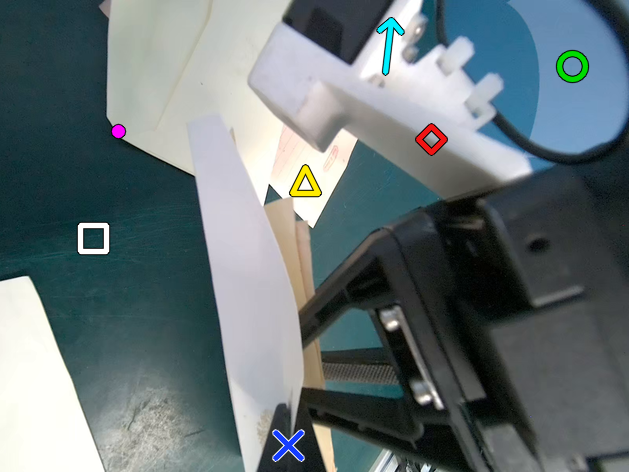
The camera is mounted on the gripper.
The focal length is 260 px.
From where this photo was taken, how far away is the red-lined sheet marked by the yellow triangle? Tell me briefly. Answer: It's 261 mm away.
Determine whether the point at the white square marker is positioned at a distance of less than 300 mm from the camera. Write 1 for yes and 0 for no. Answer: 1
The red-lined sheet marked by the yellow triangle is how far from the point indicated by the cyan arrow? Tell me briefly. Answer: Looks like 180 mm.
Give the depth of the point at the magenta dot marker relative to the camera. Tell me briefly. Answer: Somewhere near 160 mm.
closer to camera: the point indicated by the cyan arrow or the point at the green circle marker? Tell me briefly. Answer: It's the point indicated by the cyan arrow.
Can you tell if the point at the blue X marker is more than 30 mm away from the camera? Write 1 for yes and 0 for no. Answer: 1
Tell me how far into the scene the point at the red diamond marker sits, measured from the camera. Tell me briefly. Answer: Close to 79 mm.
